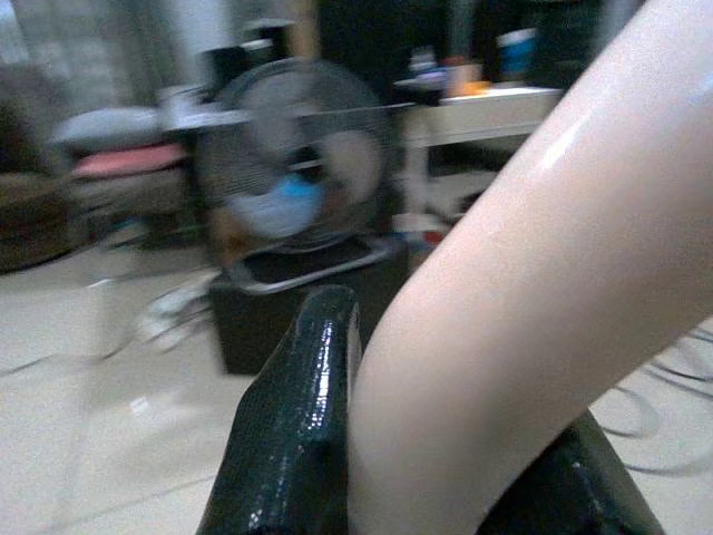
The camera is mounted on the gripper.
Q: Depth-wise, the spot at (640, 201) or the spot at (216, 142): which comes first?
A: the spot at (640, 201)
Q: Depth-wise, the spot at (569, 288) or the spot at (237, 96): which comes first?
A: the spot at (569, 288)
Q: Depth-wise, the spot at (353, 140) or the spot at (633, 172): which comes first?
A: the spot at (633, 172)
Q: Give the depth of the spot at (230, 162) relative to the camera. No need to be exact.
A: about 973 millimetres
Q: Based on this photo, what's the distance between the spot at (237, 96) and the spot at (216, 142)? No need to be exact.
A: about 104 millimetres
